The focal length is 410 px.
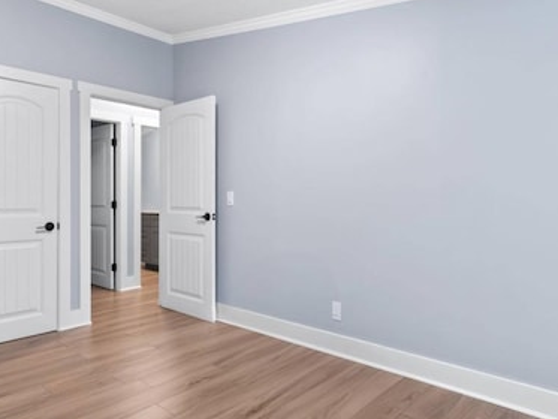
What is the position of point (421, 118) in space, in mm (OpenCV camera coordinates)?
(1049, -679, 3088)

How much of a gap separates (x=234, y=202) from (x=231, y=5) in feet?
6.03

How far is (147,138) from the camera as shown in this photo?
7549 mm

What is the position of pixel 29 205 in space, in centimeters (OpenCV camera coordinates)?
(-216, -3, 339)

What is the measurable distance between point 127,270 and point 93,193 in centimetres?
119

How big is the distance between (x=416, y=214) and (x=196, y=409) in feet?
6.68

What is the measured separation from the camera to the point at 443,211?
3.02m

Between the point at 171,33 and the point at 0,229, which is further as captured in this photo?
the point at 171,33

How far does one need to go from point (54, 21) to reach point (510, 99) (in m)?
3.70

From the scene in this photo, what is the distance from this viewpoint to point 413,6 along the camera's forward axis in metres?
3.11

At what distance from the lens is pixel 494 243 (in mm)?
2843

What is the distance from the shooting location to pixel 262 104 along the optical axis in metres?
3.90

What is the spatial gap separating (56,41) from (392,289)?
357 cm

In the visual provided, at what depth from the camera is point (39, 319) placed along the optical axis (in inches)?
138

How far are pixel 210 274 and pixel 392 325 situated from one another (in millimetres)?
1838

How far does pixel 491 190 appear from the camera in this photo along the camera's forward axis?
9.33 feet

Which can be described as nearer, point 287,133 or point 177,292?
point 287,133

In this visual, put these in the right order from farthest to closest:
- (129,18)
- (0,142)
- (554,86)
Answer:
(129,18) > (0,142) > (554,86)

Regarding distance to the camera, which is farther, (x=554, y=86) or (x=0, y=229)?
(x=0, y=229)

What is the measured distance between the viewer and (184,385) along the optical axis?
2.76 meters

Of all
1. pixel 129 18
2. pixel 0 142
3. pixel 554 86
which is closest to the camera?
pixel 554 86

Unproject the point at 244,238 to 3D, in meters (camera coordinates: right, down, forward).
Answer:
(-0.36, 0.29, 4.06)

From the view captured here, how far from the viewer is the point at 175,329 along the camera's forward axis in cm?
386
